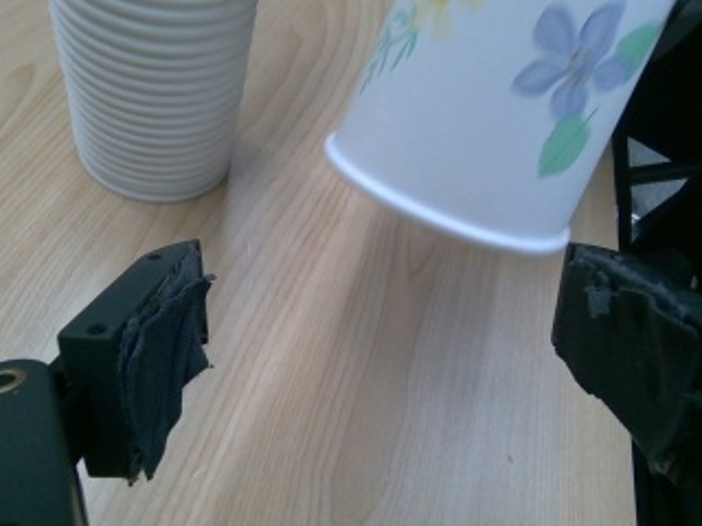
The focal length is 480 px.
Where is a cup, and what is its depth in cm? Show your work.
Position in the image: (470, 136)
Edge pixels: (380, 37), (609, 138)
Apparent size = sqrt((609 - 380)^2 + (138 - 37)^2) = 250 px
Real size: about 5.8 cm
Distance from the camera = focal length * real size / apparent size = 480 * 5.8 / 250 = 11.1 cm
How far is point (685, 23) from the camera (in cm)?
10.9
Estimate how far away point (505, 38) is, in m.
0.10
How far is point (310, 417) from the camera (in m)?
0.19
